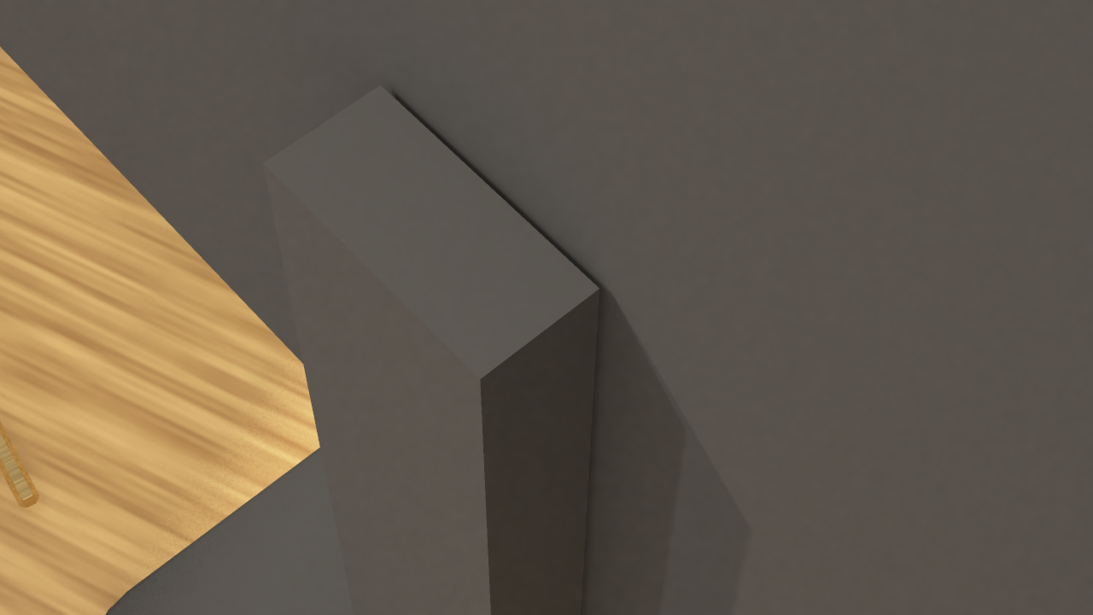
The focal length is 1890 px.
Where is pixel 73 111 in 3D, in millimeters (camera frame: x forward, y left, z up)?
(506, 127, 53)

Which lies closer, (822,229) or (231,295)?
(822,229)

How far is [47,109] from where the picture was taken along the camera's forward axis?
670mm

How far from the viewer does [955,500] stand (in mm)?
252

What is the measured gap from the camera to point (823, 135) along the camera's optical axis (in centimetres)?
22.5

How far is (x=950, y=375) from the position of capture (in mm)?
234

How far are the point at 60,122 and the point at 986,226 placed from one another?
20.13 inches

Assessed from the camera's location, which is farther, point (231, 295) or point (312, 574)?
point (231, 295)

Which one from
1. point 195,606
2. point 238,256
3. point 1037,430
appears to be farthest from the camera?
point 195,606

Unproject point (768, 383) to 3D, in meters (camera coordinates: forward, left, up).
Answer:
(0.275, -0.032, -0.011)

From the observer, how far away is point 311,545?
570 mm

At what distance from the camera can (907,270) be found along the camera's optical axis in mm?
228

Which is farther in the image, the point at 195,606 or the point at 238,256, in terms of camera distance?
the point at 195,606

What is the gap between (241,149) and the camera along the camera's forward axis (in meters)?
0.409

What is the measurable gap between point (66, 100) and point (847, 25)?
340 mm

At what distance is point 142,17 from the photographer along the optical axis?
1.341 feet

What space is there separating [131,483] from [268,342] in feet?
0.213

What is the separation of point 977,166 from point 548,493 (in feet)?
0.512

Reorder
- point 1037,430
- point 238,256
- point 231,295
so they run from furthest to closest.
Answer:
1. point 231,295
2. point 238,256
3. point 1037,430

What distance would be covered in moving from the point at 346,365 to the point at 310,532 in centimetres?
23.8

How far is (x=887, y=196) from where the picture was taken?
222 mm

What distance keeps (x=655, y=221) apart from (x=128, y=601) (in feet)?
1.097

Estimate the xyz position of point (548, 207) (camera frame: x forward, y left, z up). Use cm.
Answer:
(30.0, 0.0, 1.6)
